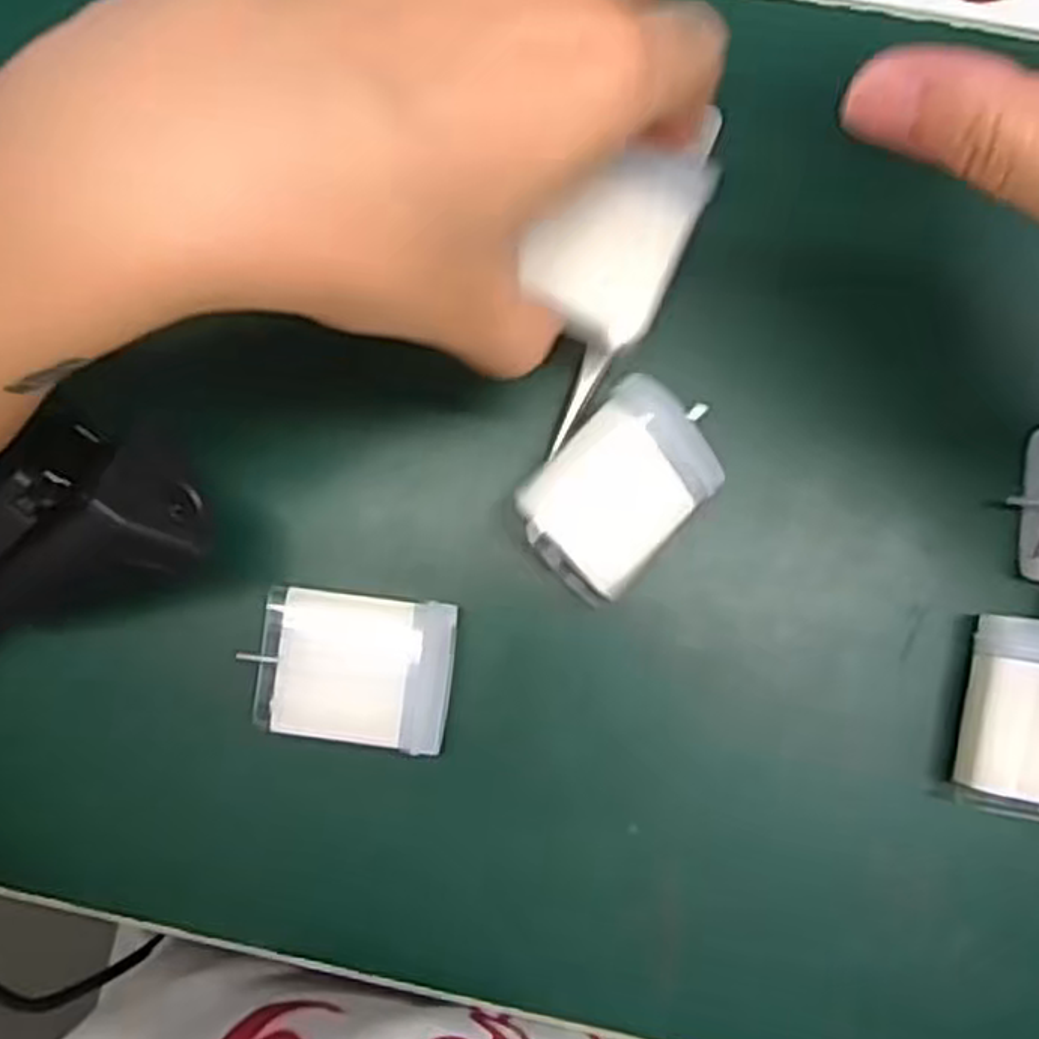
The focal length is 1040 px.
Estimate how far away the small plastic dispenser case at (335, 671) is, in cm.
28.9
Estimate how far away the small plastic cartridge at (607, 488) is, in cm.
27.2
